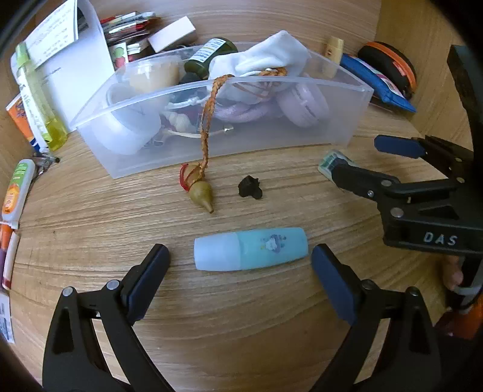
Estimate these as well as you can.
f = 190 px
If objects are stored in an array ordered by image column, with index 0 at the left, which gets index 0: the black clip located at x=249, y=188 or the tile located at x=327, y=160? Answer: the black clip
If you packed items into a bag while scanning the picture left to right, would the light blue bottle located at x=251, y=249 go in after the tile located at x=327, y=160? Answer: no
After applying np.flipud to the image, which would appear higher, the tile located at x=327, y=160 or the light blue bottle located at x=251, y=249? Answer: the light blue bottle
